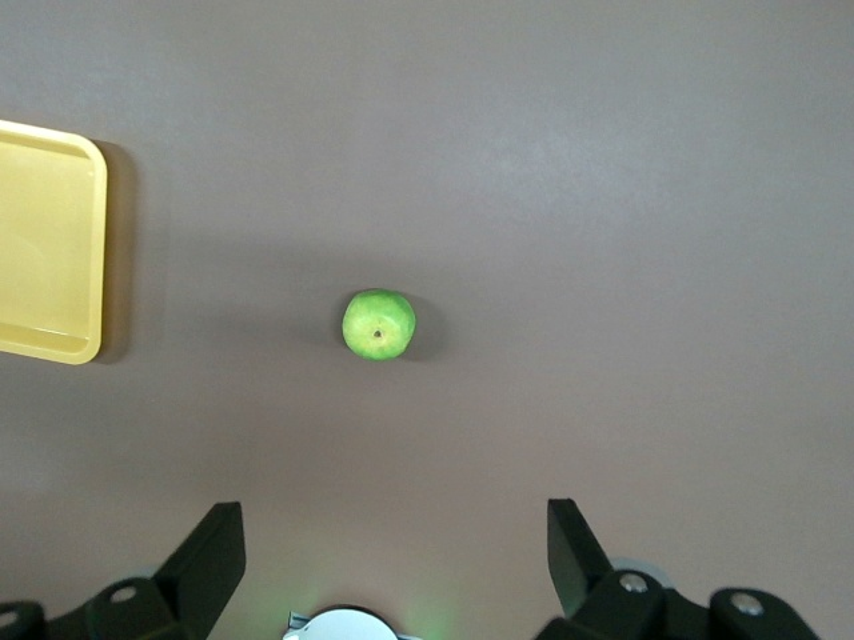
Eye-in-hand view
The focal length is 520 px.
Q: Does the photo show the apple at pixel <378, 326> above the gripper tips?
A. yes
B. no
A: A
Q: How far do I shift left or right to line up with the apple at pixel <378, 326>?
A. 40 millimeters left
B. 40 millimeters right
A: A
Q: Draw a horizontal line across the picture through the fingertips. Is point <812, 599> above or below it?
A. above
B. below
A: B
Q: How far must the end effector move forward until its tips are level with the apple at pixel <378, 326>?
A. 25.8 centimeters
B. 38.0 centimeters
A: B
